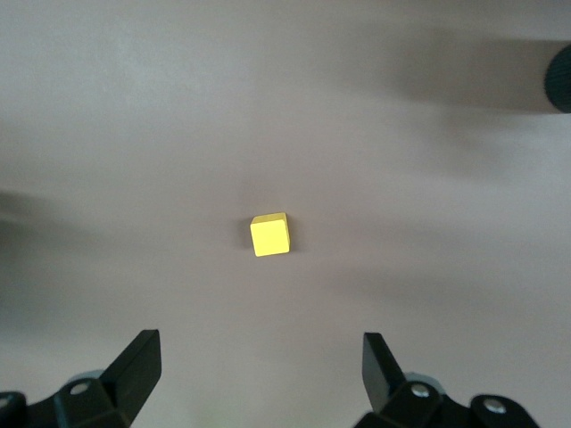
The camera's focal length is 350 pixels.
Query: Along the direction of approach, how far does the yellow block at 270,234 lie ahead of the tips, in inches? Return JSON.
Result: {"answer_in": 12.9}
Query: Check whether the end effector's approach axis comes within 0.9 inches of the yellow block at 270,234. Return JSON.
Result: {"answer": true}
